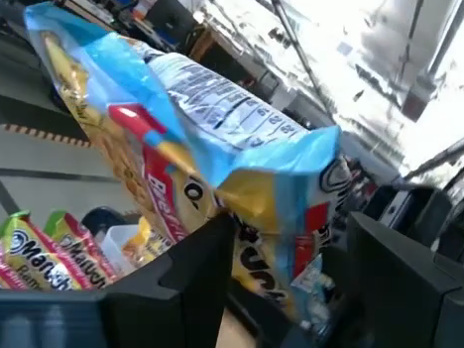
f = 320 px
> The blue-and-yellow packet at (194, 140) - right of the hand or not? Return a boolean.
False
